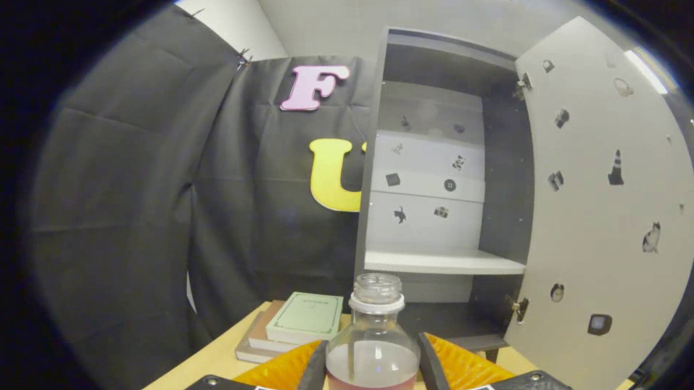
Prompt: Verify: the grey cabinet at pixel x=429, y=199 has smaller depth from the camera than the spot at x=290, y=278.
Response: yes

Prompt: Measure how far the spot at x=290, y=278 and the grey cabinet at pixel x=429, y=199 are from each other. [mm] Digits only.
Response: 684

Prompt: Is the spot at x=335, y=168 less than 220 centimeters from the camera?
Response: yes

